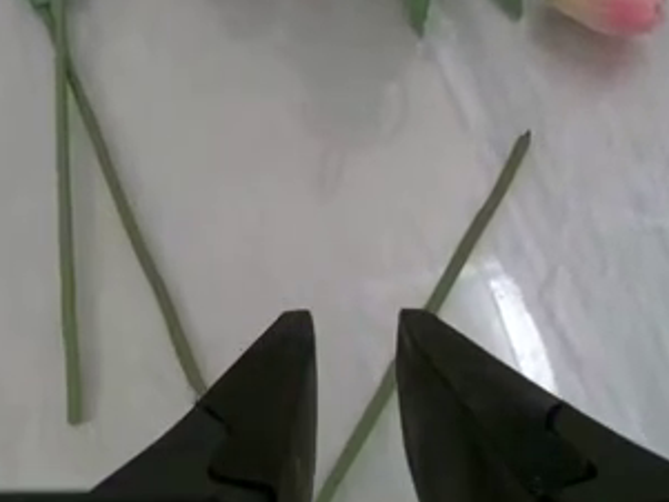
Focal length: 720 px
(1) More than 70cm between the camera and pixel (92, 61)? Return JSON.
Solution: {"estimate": false}
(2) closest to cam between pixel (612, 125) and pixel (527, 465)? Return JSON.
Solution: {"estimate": "pixel (527, 465)"}
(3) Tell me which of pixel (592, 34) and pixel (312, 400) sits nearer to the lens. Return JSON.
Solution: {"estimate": "pixel (312, 400)"}
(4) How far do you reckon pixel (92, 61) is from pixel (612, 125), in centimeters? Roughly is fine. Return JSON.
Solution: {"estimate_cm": 21}
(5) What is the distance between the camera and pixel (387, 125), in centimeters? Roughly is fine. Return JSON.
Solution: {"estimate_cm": 28}
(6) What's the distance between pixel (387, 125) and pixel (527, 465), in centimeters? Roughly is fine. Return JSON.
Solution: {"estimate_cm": 23}
